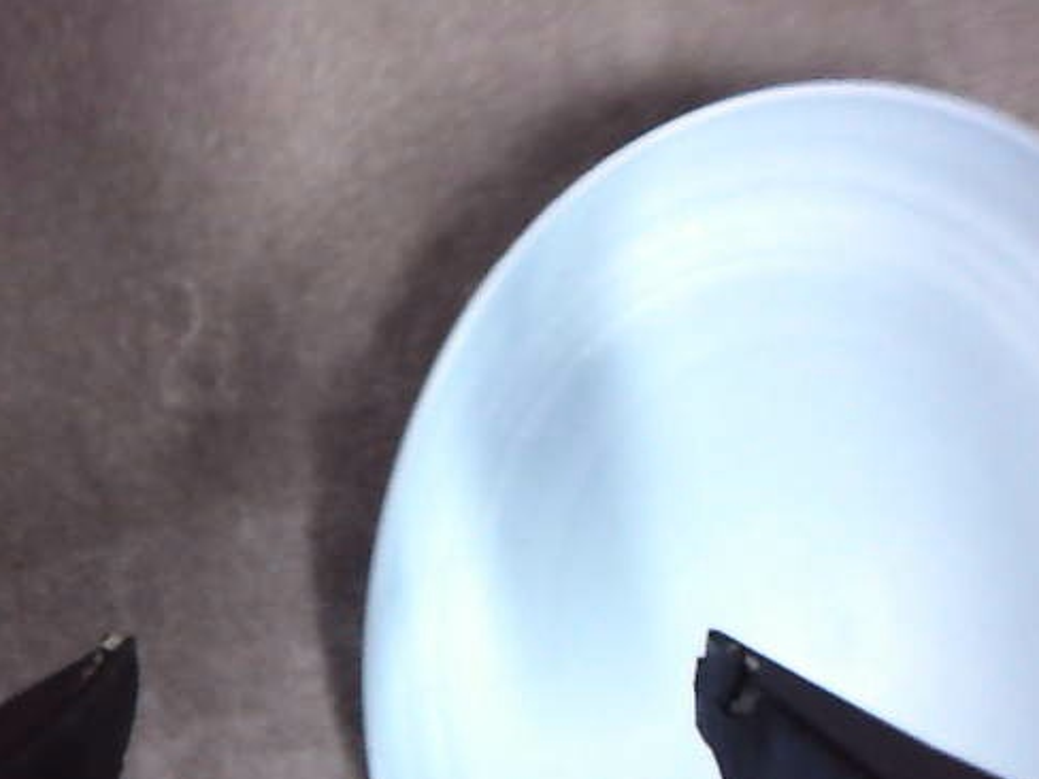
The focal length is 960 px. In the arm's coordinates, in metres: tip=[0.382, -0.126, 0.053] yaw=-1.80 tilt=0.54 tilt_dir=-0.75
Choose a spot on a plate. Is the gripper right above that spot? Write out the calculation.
Plate: pixel (746, 514)
Spot straight below the gripper: (361, 648)
Gap right in the image ≈ 0.078 m
Gap up in the image ≈ 0.024 m
Image right, in the arm's axes = (cos(yaw), sin(yaw)) = (cos(-1.80), sin(-1.80)) = (-0.227, -0.974)
Image up, in the arm's axes = (-sin(yaw), cos(yaw)) = (0.974, -0.227)
Move = gap right * image right + gap up * image up = 0.078 * (-0.227, -0.974) + 0.024 * (0.974, -0.227) = (0.006, -0.081) m
Target = tip + move = (0.382, -0.126) + (0.006, -0.081) = (0.388, -0.207) m
Distance to move = sqrt(0.006^2 + (-0.081)^2) = 0.081 m
Lined up (within 0.02 m)? 0.081 >= 0.02, so no
